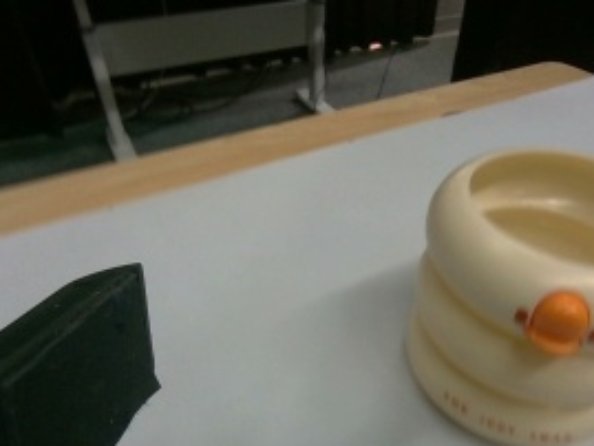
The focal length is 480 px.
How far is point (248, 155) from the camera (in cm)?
43.2
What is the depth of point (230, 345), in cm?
24.7
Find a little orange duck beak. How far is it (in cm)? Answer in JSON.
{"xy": [559, 323], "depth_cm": 14.8}
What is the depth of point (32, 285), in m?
0.274
